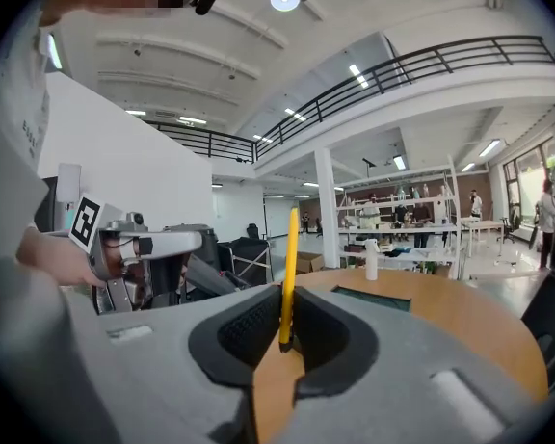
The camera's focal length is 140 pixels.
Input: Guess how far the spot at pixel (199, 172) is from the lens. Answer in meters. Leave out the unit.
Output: 2.01
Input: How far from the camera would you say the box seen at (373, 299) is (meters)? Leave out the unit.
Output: 0.35
